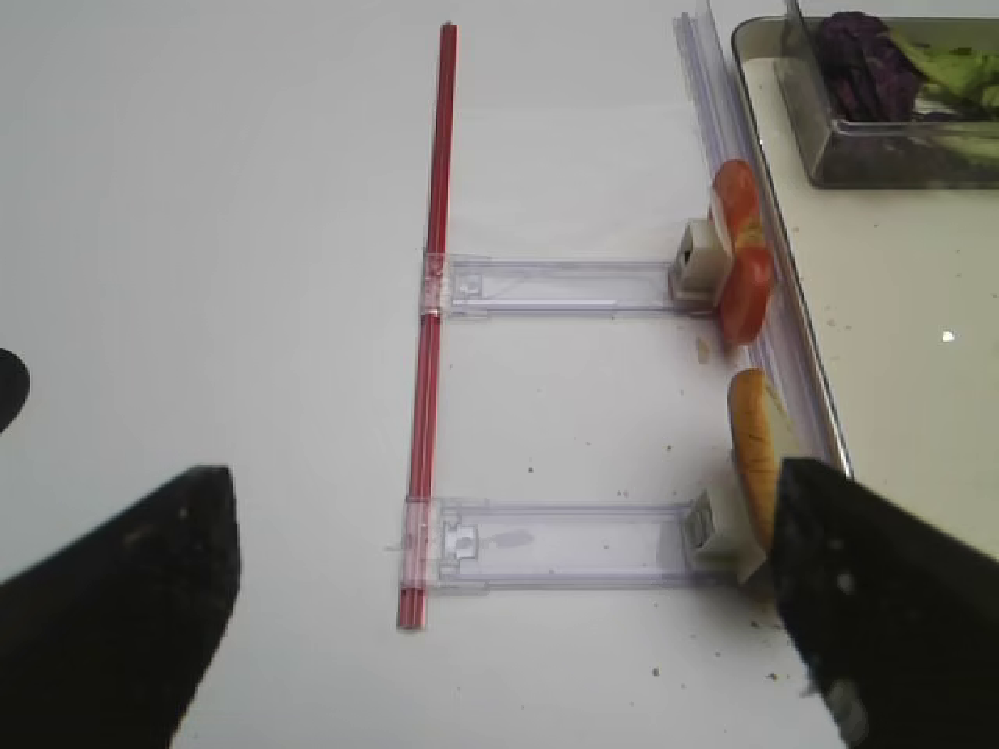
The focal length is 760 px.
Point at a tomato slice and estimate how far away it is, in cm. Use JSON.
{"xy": [743, 300], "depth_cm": 34.7}
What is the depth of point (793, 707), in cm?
29.9
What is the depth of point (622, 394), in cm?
37.4
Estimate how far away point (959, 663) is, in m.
0.076
